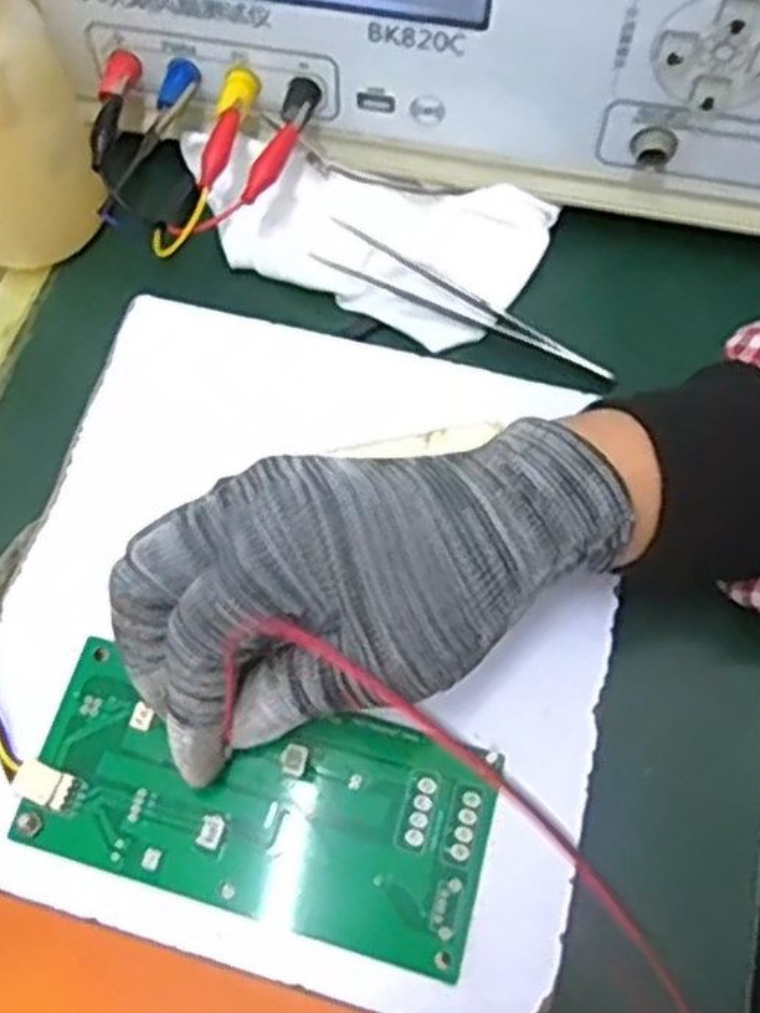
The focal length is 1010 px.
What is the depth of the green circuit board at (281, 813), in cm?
29.8
